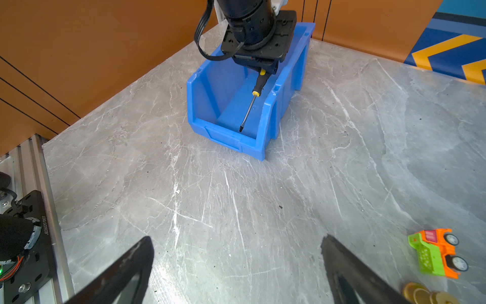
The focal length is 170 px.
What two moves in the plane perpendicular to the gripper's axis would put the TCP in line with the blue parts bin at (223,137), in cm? 2.1cm to the left and 3.1cm down
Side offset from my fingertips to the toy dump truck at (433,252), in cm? 21.8cm to the right
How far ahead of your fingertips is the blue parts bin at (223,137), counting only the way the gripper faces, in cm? 20.9cm
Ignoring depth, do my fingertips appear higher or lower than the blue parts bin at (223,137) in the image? lower
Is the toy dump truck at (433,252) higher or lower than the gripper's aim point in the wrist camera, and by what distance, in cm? 9.5cm down
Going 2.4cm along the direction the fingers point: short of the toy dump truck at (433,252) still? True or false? true
